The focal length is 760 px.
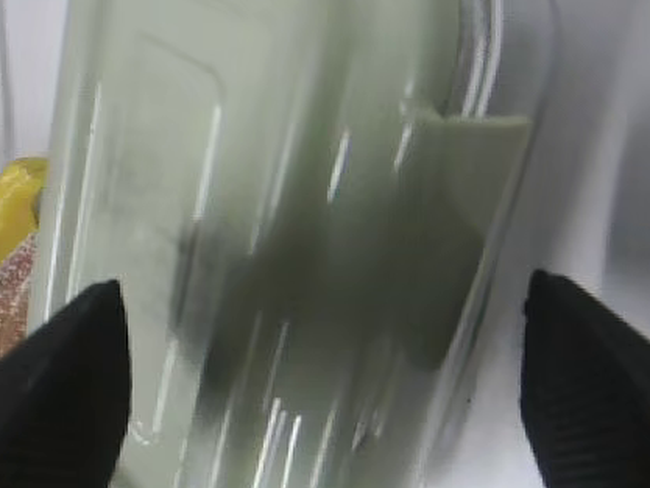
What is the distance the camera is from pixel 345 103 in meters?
0.100

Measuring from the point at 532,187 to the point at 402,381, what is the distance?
4.8 cm

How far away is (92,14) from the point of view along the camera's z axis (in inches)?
5.76

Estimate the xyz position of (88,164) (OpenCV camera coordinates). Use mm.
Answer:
(-48, -16, 154)

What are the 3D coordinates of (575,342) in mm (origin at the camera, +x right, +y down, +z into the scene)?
(32, 12, 99)

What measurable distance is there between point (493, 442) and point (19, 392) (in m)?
0.101

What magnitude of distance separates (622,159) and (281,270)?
2.48 inches

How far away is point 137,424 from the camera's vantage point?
0.146m

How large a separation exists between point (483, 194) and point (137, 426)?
3.08 inches

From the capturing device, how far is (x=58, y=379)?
0.093 meters

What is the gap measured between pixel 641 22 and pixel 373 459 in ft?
0.274

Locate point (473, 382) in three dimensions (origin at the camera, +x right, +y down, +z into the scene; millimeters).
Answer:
(30, 28, 161)

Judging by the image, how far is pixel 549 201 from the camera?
142 mm

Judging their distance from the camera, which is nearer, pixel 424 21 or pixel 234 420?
pixel 424 21

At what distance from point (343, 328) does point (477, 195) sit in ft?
0.091

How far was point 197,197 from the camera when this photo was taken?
12.3 cm

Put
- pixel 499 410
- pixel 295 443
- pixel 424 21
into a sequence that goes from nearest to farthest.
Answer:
pixel 424 21 < pixel 295 443 < pixel 499 410

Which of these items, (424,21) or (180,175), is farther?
(180,175)

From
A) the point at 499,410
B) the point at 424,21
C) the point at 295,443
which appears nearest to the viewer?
the point at 424,21

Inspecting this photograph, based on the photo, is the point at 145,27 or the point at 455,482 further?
the point at 455,482

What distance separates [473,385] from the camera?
6.34 inches

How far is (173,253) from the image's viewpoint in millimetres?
130

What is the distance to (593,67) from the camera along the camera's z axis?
0.434 feet
